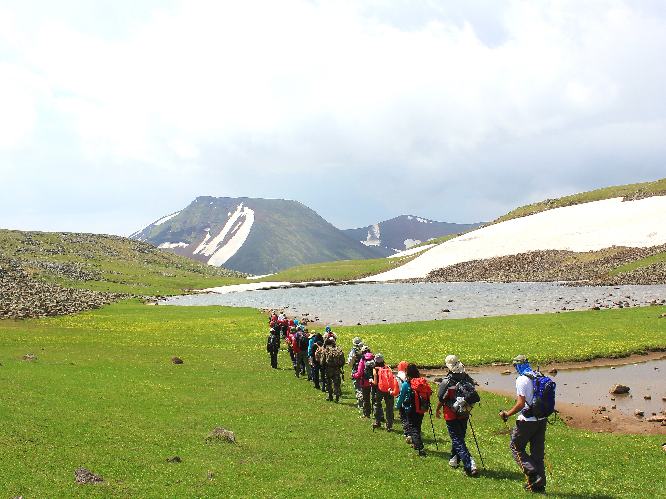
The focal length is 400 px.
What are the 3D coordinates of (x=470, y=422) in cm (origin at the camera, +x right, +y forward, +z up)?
(377, 1070, -475)

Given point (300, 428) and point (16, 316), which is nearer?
point (300, 428)

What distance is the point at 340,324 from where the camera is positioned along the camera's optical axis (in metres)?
46.6

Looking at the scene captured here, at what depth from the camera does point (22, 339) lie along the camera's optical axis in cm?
2749

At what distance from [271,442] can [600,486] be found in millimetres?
9171

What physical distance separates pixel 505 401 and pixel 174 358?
1902 cm

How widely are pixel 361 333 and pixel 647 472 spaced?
89.8ft

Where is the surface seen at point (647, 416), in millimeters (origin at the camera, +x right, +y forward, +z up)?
(13013, 15973, -6929)

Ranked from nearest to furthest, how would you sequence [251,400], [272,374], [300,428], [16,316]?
[300,428] < [251,400] < [272,374] < [16,316]

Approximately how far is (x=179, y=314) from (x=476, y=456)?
5500 cm

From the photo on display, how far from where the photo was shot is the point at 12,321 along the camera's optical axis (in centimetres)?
3939

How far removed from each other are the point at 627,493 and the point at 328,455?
7658 mm

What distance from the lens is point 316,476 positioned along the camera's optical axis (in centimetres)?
1044

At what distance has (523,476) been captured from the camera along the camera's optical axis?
1041 cm

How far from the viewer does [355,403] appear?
18.7 meters

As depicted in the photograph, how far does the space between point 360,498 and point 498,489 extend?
3448 millimetres

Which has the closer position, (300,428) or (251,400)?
(300,428)

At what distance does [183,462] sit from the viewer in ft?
34.5

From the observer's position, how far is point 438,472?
10.7 m

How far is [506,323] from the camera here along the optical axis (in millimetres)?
36052

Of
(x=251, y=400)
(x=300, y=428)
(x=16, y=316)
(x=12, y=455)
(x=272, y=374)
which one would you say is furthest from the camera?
(x=16, y=316)

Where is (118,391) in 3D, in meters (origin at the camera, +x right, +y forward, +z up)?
(-8.57, 16.10, -5.71)

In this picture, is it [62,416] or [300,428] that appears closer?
[62,416]
